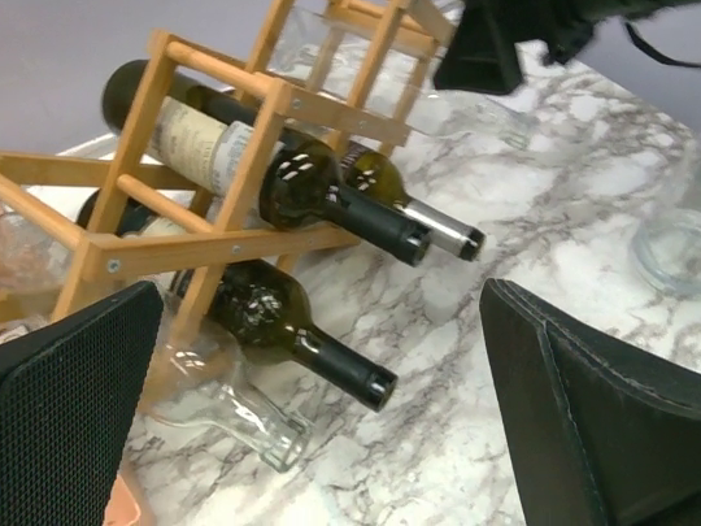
the wooden wine rack near (x=392, y=20) lateral offset from jaws ... right: 46 millimeters
the dark wine bottle near (x=305, y=198) side relative to gripper (left/right) ... left
camera depth of the wooden wine rack near (x=392, y=20) ... 435 millimeters
end effector to the dark wine bottle near (x=305, y=198) axial ... 190 millimeters
